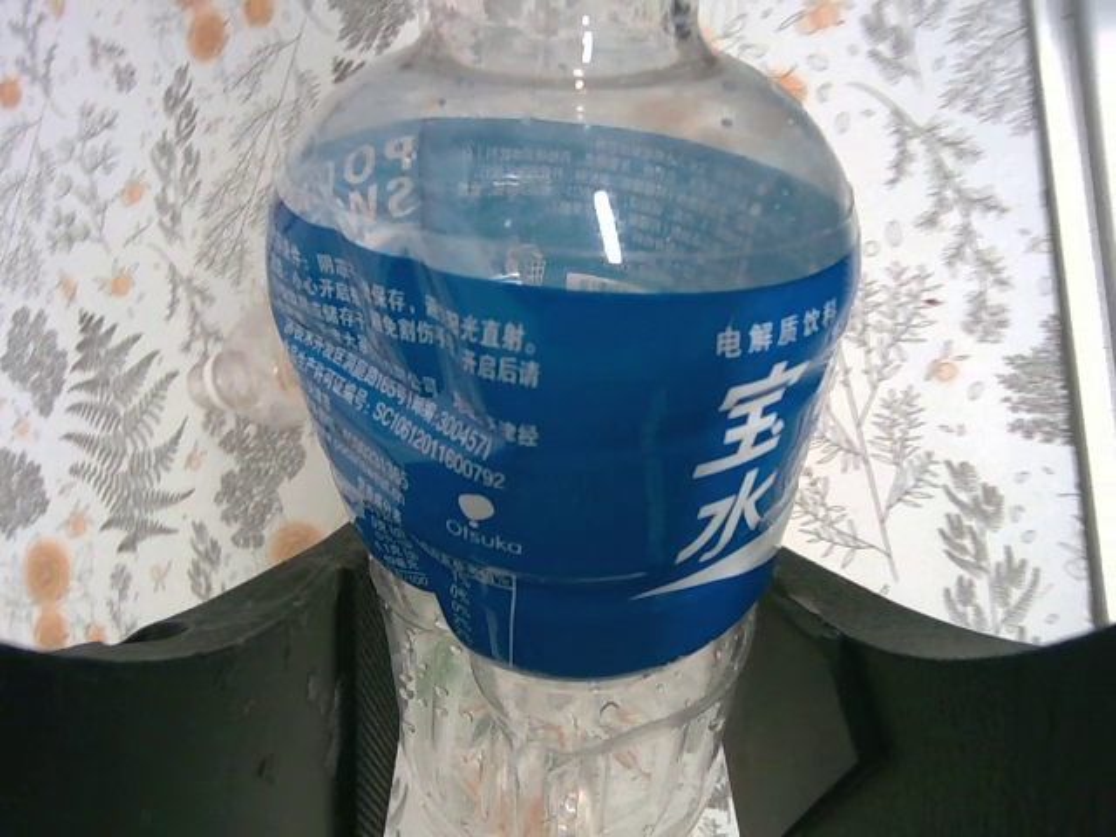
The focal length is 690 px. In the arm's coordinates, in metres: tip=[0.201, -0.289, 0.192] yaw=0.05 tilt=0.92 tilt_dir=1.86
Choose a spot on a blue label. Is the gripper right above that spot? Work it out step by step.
Blue label: at (558, 419)
Spot straight below the gripper: (678, 464)
Gap right in the picture ≈ 0.028 m, ignoring height (the point only appears left of the landing spot because of the viewpoint)
Gap up in the picture ≈ 0.018 m
Picture right, in the arm's axes = (cos(yaw), sin(yaw)) = (cos(0.05), sin(0.05)) = (0.999, 0.050)
Picture up, in the arm's axes = (-sin(yaw), cos(yaw)) = (-0.050, 0.999)
Move = gap right × picture right + gap up × picture up = 0.028 × (0.999, 0.050) + 0.018 × (-0.050, 0.999) = (0.027, 0.019) m
New position = tip + move = (0.201, -0.289) + (0.027, 0.019) = (0.228, -0.270) m
Length of the move = √(0.027² + 0.019²) = 0.033 m
Lined up (within 0.02 m)? 0.033 ≥ 0.02, so no
